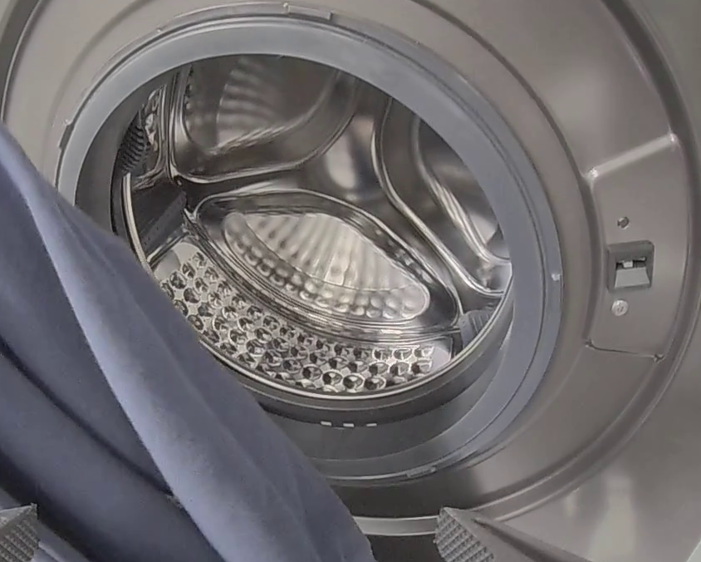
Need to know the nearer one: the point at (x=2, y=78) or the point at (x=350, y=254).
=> point at (x=2, y=78)
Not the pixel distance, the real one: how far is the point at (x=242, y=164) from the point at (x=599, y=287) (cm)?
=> 44.0
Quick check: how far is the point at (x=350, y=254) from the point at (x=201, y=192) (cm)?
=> 22.4
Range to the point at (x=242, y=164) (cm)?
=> 52.9
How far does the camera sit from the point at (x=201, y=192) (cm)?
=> 56.8
